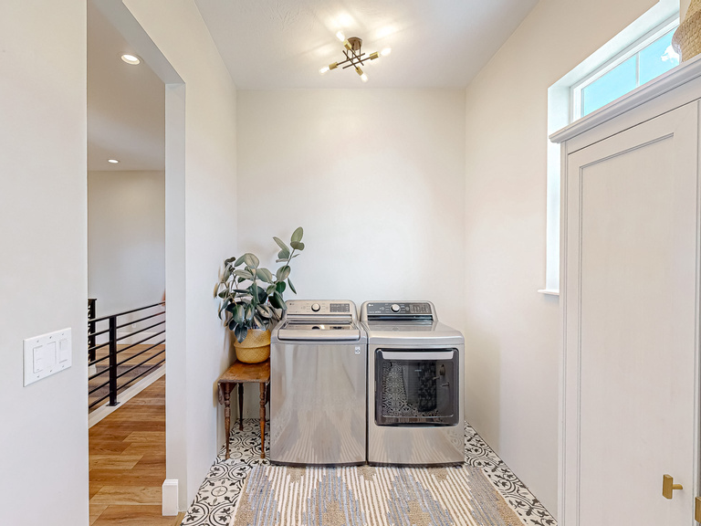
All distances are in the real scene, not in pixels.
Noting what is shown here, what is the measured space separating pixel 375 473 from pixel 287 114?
2600 mm

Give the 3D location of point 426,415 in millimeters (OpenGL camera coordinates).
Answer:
(457, -947, -2265)

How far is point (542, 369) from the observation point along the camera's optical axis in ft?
6.40

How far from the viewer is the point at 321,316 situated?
2687 millimetres

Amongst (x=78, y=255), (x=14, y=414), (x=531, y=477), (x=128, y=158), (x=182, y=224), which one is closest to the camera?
(x=14, y=414)

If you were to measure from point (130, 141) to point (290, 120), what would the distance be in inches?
90.1

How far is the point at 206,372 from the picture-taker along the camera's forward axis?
6.59ft

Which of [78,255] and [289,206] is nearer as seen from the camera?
[78,255]

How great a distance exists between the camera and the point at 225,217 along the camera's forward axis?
245 cm

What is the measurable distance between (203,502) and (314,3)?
8.81ft

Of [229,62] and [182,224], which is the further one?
[229,62]

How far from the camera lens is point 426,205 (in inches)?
115

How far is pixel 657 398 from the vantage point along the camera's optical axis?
793 mm

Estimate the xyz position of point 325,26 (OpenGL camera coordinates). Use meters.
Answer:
(-0.16, 1.37, -2.06)

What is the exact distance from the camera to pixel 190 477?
5.73 feet

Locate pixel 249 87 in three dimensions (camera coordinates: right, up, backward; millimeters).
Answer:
(-803, 1378, -2740)

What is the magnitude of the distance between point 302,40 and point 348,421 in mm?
2361

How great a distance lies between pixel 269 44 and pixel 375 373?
215 cm

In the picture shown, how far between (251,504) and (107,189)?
5.30 m

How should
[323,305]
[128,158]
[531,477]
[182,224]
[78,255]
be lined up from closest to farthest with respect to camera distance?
[78,255]
[182,224]
[531,477]
[323,305]
[128,158]

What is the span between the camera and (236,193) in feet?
9.09

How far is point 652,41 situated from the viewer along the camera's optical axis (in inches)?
60.5

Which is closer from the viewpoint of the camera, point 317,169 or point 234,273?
point 234,273
